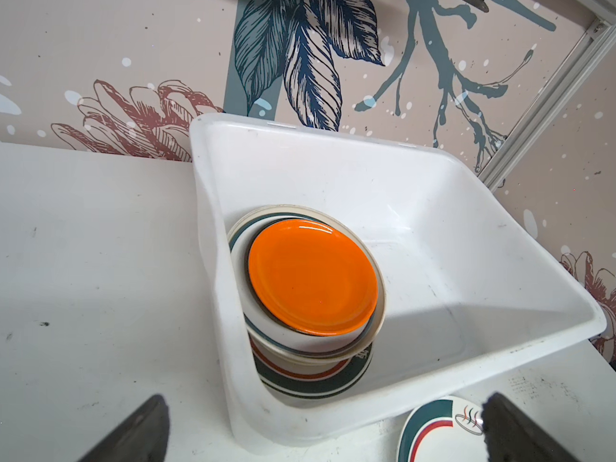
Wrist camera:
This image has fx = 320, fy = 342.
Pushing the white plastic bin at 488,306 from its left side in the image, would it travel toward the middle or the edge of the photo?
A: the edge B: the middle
A

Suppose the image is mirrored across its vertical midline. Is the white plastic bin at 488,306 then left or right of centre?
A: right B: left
B

